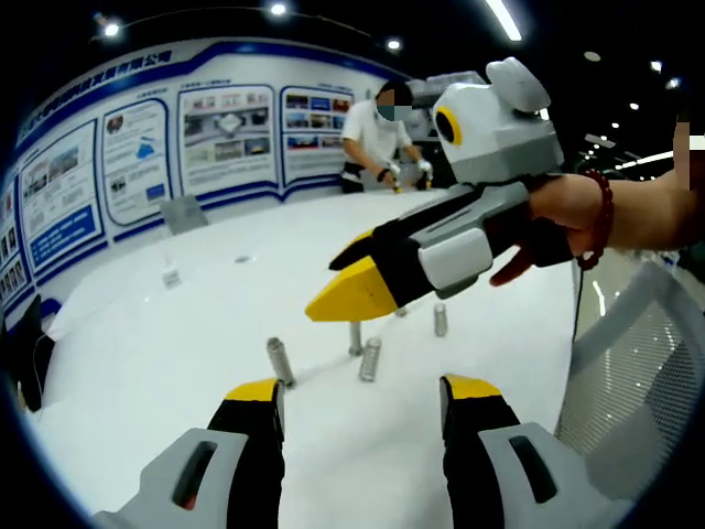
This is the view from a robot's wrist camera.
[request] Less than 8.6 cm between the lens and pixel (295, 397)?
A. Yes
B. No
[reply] B.
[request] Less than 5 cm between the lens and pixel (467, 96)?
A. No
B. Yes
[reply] A.
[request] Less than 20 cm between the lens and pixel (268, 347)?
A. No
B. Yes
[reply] B.
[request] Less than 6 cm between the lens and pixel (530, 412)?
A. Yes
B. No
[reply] B.
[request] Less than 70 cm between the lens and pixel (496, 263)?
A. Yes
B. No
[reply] A.
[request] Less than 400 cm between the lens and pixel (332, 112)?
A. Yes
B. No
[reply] A.
